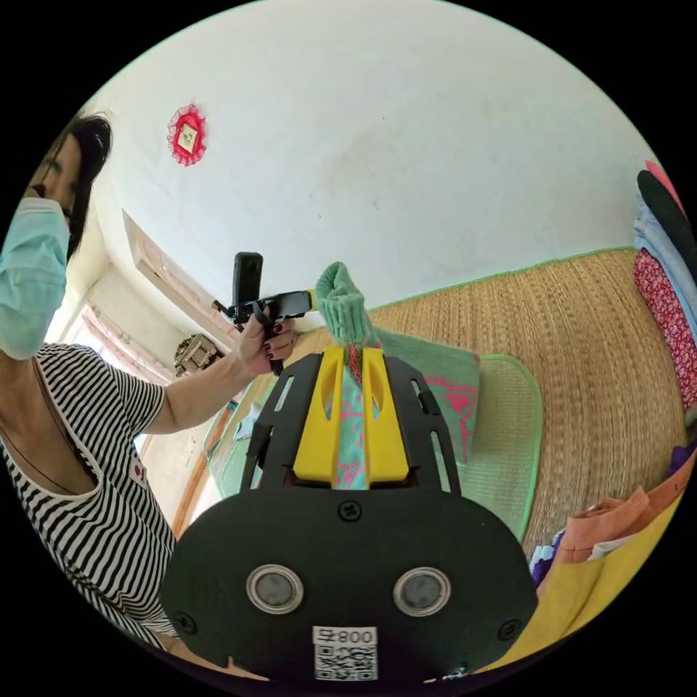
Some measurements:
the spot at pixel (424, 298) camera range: 22.5in
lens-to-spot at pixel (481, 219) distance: 13.6in
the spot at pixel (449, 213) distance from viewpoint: 14.4in
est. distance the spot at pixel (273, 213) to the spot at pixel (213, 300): 37.5in
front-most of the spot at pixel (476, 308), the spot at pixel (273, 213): the spot at pixel (476, 308)
